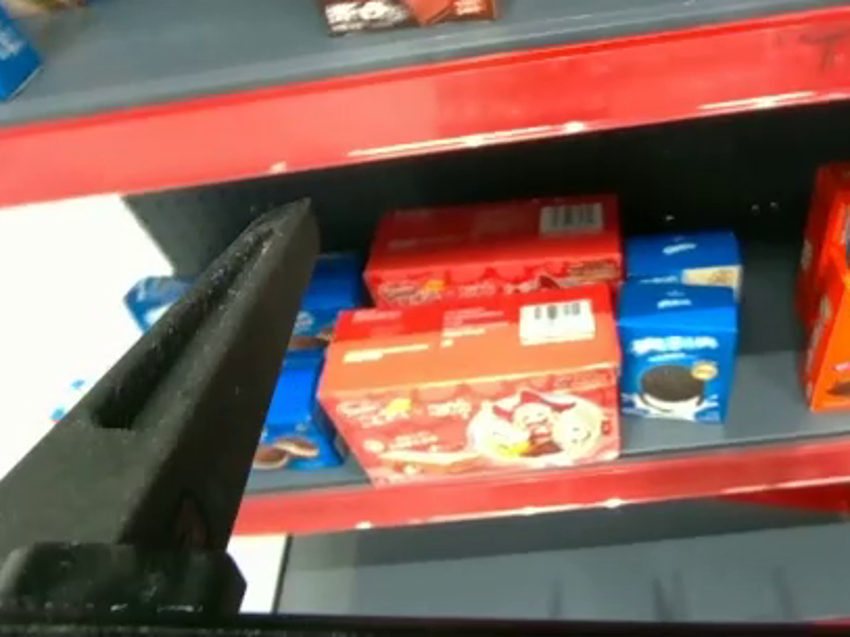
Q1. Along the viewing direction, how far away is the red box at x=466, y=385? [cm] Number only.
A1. 50.4

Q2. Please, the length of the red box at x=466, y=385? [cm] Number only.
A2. 22.0

